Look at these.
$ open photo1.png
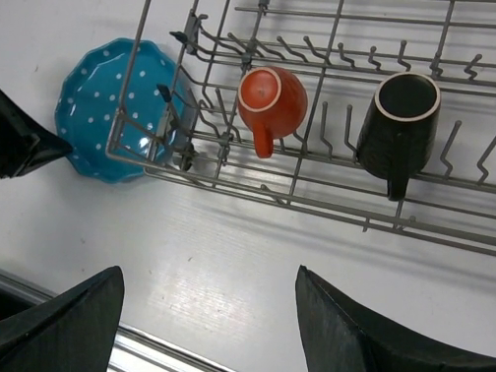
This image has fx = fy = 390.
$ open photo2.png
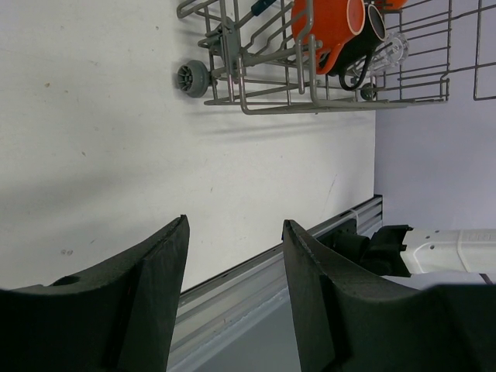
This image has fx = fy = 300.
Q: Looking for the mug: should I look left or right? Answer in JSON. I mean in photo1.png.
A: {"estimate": "right"}
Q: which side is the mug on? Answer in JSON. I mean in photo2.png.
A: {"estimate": "right"}
